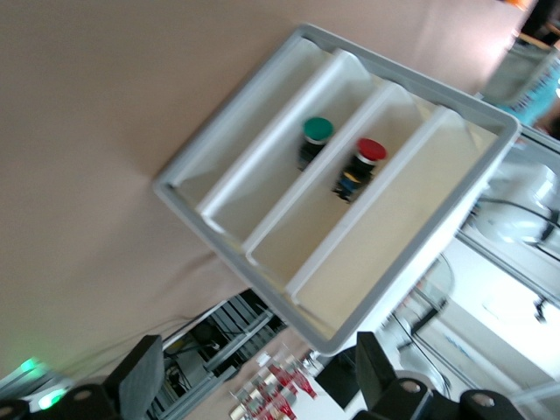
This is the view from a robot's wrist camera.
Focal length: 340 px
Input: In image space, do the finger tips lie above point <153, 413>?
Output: Yes.
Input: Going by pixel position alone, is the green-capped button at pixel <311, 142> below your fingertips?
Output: No.
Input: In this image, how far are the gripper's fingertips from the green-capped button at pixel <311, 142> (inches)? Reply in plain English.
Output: Distance from the fingertips to the green-capped button at pixel <311, 142>: 11.7 inches.
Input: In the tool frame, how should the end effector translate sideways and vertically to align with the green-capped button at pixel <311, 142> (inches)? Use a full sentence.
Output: Shift 1.8 inches to the right and 5.0 inches up.
